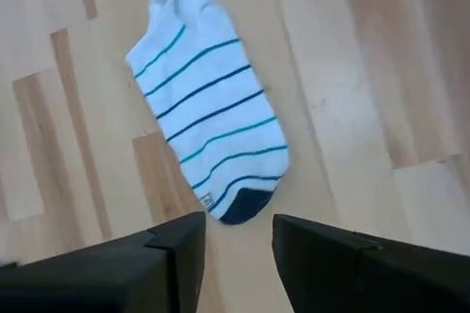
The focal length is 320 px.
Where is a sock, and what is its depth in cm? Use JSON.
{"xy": [199, 86], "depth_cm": 22.8}
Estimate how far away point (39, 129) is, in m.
0.255
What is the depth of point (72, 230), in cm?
25.3
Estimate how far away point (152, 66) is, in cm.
23.4
